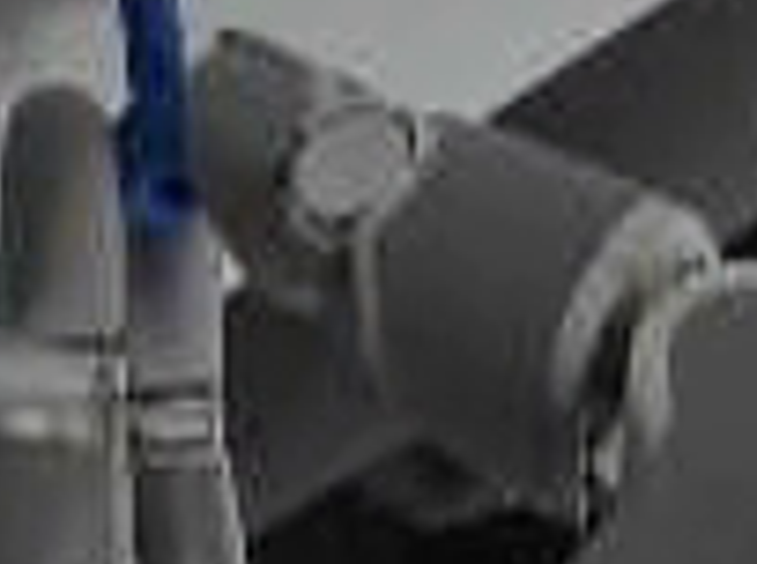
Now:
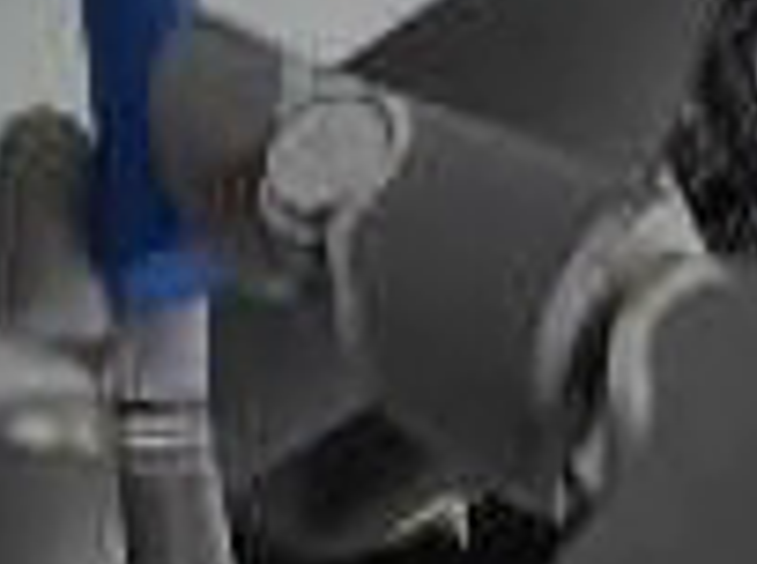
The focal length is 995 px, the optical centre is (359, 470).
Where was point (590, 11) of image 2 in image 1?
out of view
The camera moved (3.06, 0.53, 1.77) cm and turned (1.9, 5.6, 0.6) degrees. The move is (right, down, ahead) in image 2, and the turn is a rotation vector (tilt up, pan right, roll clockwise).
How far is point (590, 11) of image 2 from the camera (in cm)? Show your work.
Same point in image 1: out of view, so can't triangulate
Estimated depth ≈ 27.8 cm
